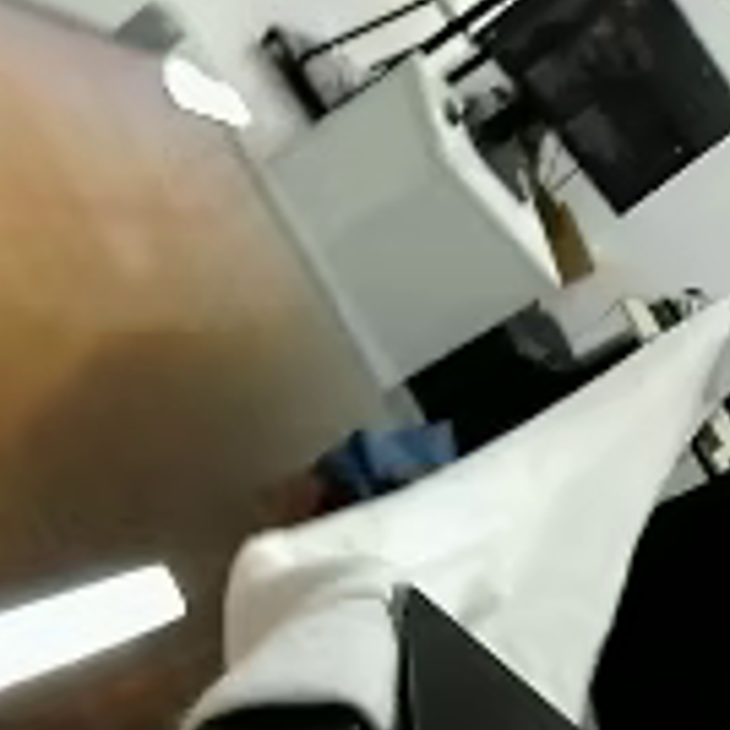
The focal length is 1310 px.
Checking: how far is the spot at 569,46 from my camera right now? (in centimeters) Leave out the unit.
281.0
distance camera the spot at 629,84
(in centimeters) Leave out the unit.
286.9
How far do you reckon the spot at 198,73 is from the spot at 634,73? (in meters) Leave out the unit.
1.775
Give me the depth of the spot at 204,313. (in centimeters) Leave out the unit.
101.9
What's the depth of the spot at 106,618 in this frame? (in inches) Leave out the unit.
28.2
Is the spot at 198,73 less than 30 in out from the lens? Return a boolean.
False
